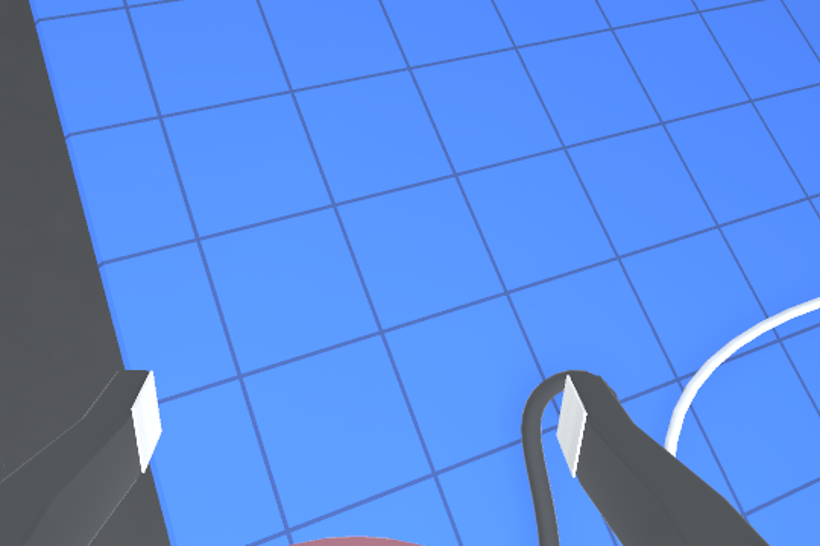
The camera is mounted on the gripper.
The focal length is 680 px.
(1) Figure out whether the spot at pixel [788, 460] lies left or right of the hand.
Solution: right
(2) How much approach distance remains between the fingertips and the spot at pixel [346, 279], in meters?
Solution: 0.078 meters
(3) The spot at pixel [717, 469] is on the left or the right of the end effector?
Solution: right
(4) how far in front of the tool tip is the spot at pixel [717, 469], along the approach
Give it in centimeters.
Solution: 4.9 centimeters
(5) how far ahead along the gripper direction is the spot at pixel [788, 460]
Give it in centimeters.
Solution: 5.5 centimeters
